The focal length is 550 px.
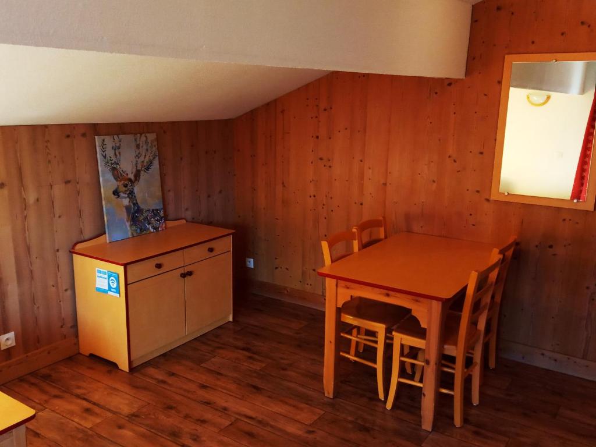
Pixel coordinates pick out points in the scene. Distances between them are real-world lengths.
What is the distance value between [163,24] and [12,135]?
6.31ft

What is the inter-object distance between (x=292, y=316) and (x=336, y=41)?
2.53m

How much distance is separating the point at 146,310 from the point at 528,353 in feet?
8.03

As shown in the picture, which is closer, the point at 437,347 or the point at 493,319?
the point at 437,347

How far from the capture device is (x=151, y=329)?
3473 mm

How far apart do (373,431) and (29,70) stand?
90.7 inches

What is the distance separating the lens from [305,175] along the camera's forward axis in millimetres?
4281

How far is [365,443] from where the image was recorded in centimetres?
271

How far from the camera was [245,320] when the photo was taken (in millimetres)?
4184

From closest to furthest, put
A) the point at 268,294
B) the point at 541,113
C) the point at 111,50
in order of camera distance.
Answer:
1. the point at 111,50
2. the point at 541,113
3. the point at 268,294

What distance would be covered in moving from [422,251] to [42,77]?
7.39ft

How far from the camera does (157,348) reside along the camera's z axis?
140 inches

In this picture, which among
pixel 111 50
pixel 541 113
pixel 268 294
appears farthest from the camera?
pixel 268 294

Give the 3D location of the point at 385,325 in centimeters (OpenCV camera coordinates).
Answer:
(48, 55, 300)

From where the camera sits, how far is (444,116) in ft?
11.8

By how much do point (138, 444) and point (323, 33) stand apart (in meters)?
2.09

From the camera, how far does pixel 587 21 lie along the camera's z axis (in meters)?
3.04

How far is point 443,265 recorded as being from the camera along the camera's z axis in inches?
121

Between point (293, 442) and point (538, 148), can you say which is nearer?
point (293, 442)

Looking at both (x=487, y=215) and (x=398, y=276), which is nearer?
(x=398, y=276)

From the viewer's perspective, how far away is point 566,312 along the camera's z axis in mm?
3385

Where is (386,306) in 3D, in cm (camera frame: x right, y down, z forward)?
(52, 49, 325)

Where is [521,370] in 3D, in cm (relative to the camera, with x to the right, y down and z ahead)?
(141, 93, 346)
